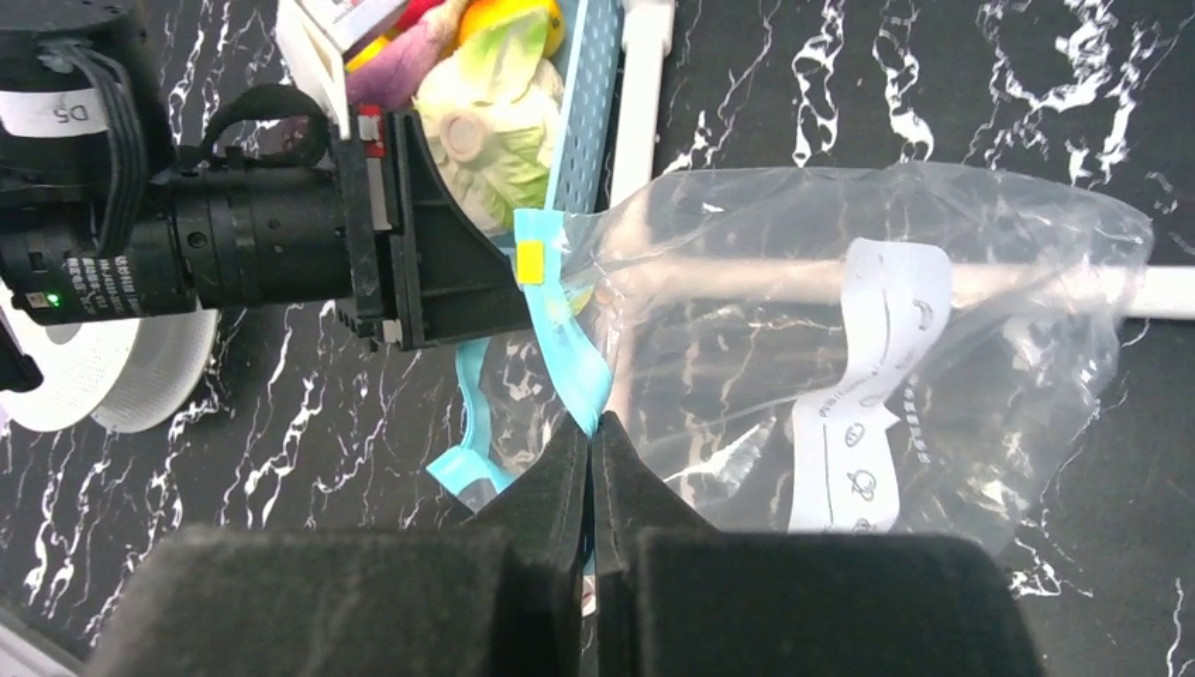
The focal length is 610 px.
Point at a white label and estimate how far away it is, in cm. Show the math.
Position in the image: (38, 113)
Endpoints: (52, 92), (54, 137)
Apparent span = √((54 − 52)² + (137 − 92)²) = 45 px
Real span ≈ 1.2 cm
Distance from the camera = focal length × real span / apparent span = 610 × 1.2 / 45 = 16.3 cm
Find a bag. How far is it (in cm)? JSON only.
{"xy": [836, 327], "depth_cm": 31.8}
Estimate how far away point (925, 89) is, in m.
0.362
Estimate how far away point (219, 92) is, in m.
0.587
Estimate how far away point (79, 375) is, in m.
0.492
